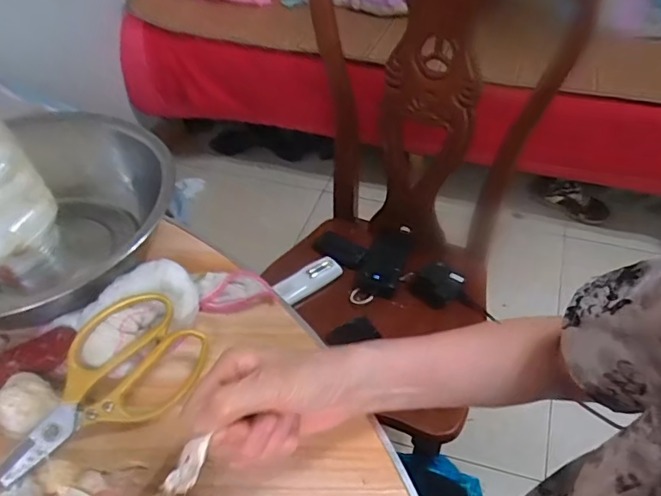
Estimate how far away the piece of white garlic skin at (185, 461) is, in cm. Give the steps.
Edges: (208, 434), (173, 494)
Real size ~ 4.2 cm
Size in pixels = sqrt((208 - 173)**2 + (494 - 434)**2) = 69 px
Focal length ~ 510 px
Distance = focal length * real size / size in pixels = 510 * 4.2 / 69 = 31.0 cm
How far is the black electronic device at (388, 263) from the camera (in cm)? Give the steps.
Edges: (395, 229), (374, 297)
Real size ~ 13.1 cm
Size in pixels = sqrt((395 - 374)**2 + (297 - 229)**2) = 71 px
Distance = focal length * real size / size in pixels = 510 * 13.1 / 71 = 94.1 cm
